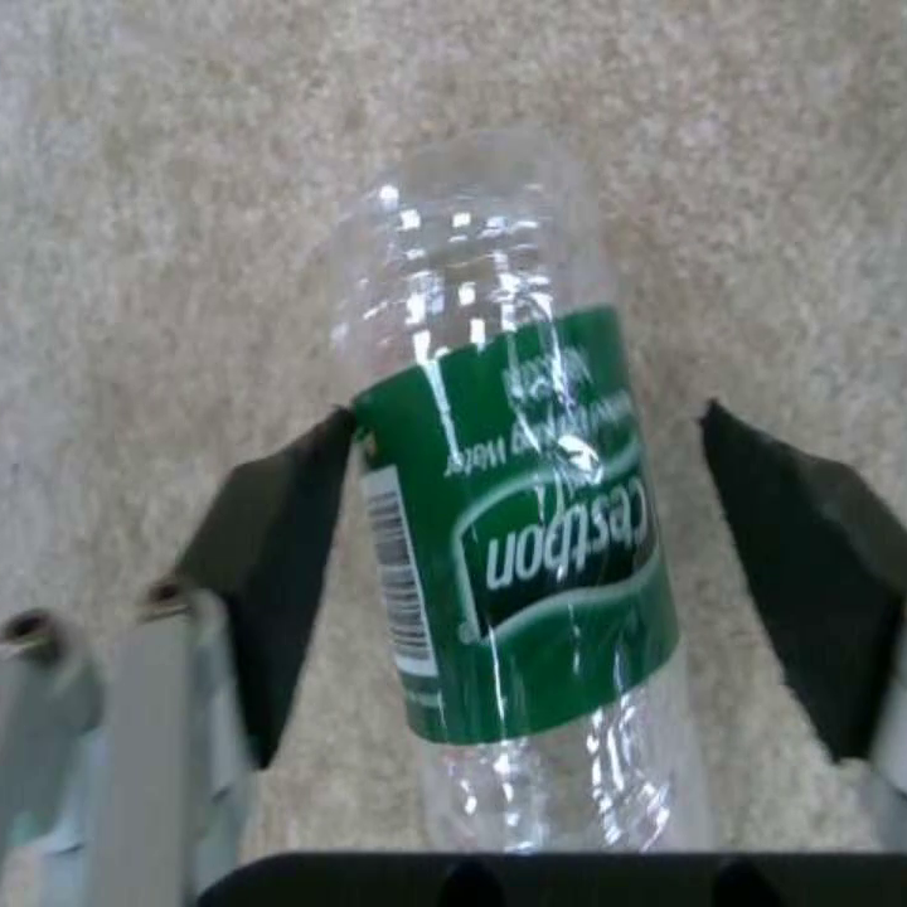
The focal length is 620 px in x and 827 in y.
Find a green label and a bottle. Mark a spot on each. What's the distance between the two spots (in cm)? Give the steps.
Green label: at (525, 593), depth ≈ 11.0 cm
Bottle: at (538, 436), depth ≈ 11.0 cm
Difference in the image plane ≈ 2.1 cm
Depth difference = 11.0 − 11.0 = 0.0 cm
Total distance = √(difference in the image plane² + depth difference²) = √(2.1² + 0.0²) = 2.1 cm
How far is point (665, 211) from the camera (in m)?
0.154
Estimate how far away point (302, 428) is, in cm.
18.6
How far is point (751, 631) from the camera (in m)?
0.150
